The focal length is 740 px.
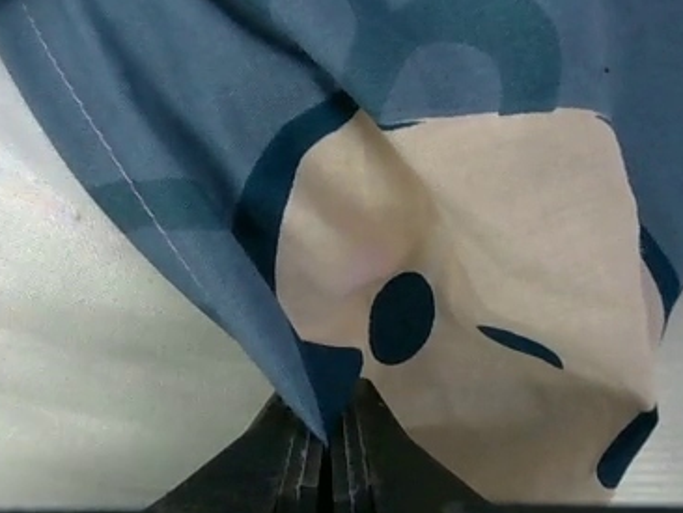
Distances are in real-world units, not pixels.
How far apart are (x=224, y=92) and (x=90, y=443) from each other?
8.4 centimetres

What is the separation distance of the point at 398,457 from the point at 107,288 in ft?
0.259

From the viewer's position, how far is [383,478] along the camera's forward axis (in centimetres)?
8.8

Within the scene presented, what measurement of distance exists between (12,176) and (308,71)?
2.73 inches

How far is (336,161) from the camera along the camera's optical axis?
12.3 cm

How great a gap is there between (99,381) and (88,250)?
1.12 inches

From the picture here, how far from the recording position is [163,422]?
0.156 meters

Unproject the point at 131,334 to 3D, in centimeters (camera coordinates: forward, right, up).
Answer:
(15.0, -4.3, -1.6)

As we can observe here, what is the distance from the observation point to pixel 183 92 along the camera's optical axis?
0.125 metres

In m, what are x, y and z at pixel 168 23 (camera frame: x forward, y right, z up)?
(0.126, -0.029, 0.040)

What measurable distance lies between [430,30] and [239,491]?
75 millimetres

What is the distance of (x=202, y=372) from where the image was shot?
15.1 cm

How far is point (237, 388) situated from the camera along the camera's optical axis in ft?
0.500

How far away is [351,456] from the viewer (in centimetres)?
9.8

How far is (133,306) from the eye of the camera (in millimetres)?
148

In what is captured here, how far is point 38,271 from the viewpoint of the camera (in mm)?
152

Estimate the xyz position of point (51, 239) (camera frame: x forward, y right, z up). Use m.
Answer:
(0.149, -0.059, 0.003)
